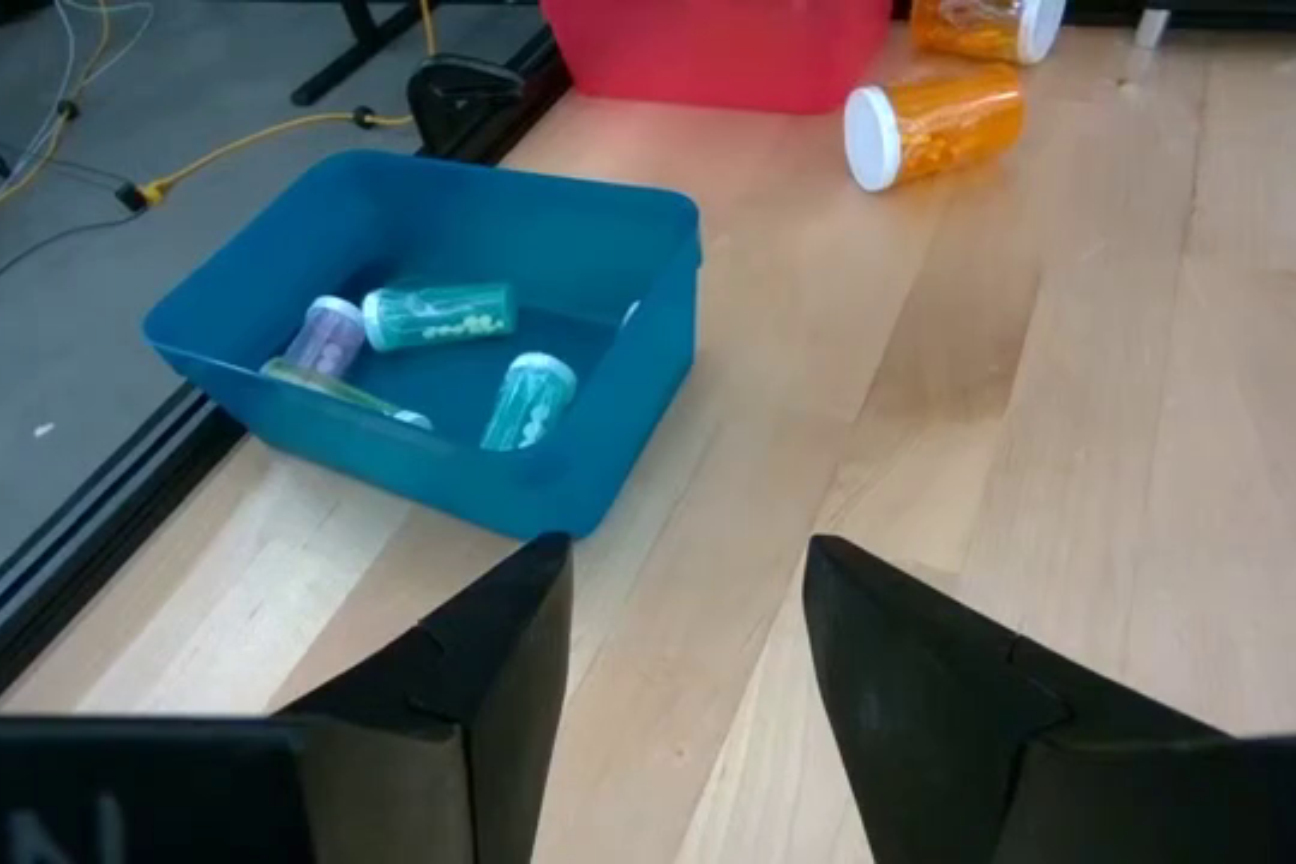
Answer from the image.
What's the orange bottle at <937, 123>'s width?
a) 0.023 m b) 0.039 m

b

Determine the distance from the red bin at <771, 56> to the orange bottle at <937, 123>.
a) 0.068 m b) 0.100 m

b

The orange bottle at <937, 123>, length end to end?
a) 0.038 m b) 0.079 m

b

